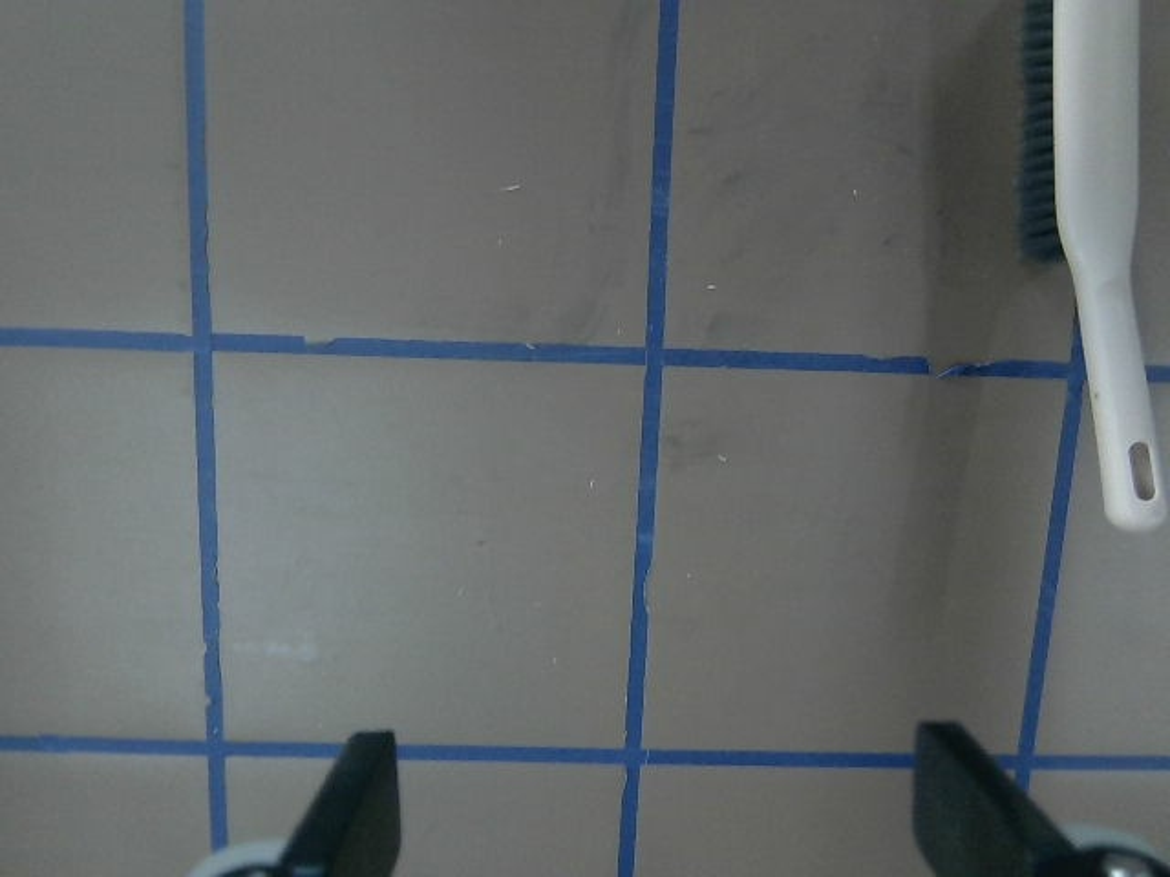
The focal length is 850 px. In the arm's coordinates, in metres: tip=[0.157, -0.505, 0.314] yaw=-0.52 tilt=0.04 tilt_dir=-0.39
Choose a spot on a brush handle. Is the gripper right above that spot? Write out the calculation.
Brush handle: pixel (1094, 31)
Spot straight below the gripper: (593, 489)
Offset right in the image ≈ 0.237 m
Offset up in the image ≈ 0.219 m
Image right, in the arm's axes = (cos(yaw), sin(yaw)) = (cos(-0.52), sin(-0.52)) = (0.868, -0.497)
Image up, in the arm's axes = (-sin(yaw), cos(yaw)) = (0.497, 0.868)
Move = offset right * image right + offset up * image up = 0.237 * (0.868, -0.497) + 0.219 * (0.497, 0.868) = (0.315, 0.072) m
Target = tip + move = (0.157, -0.505) + (0.315, 0.072) = (0.472, -0.433) m
Length of the move = sqrt(0.315^2 + 0.072^2) = 0.323 m
Lined up (within 0.02 m)? 0.323 >= 0.02, so no
